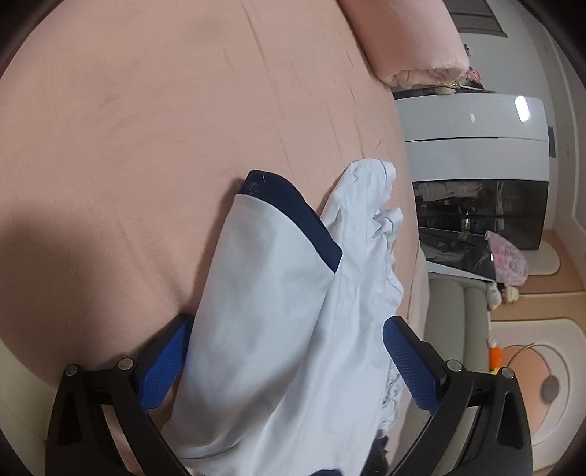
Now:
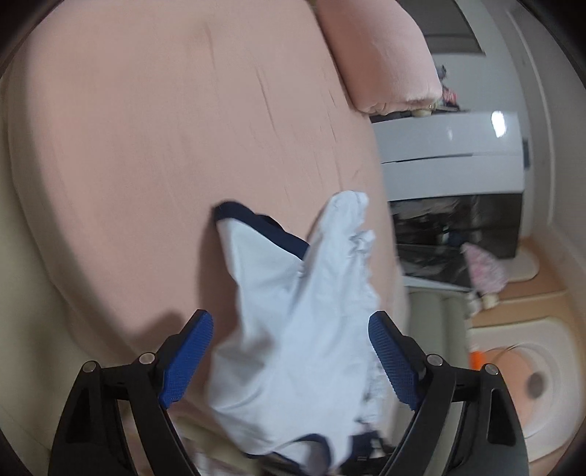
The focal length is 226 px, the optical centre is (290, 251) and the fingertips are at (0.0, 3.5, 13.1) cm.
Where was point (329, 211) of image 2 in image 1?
[348, 181]
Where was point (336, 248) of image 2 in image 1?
[357, 228]
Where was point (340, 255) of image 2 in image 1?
[363, 237]
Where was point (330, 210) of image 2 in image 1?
[349, 180]
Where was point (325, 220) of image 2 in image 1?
[342, 192]
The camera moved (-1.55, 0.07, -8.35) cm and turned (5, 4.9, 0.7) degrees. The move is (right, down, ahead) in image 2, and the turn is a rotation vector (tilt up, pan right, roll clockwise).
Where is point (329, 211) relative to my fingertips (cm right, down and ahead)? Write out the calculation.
In image 1: (348, 181)
Lens distortion: too large to triangulate
Depth by eye ≈ 32.7 cm
Right of the camera ≈ 5.8 cm
Down from the camera ≈ -5.9 cm
From the fingertips = (right, down, depth) − fingertips = (5.8, -5.9, 32.7) − (0.0, 3.5, 13.1) = (5.8, -9.4, 19.6) cm
Between the fingers? no
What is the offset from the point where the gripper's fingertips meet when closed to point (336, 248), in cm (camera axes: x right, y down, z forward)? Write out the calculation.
In image 1: (357, 228)
Lens distortion: small
With the camera's turn undone = (357, 228) rotated by (-5, -4.9, -0.7) degrees = (336, 247)
Shift in y = 247 − 248 = -1 px, too small to triangulate
Depth by eye ≈ 30.6 cm
Right of the camera = (x − centre x) × depth ÷ focal length = (336 − 290) × 30.6 ÷ 226 = 6.2 cm
Down from the camera = (y − centre y) × depth ÷ focal length = (248 − 251) × 30.6 ÷ 226 = -0.4 cm
From the fingertips = (right, down, depth) − fingertips = (6.2, -0.4, 30.6) − (0.0, 3.5, 13.1) = (6.2, -3.9, 17.5) cm
Between the fingers? no
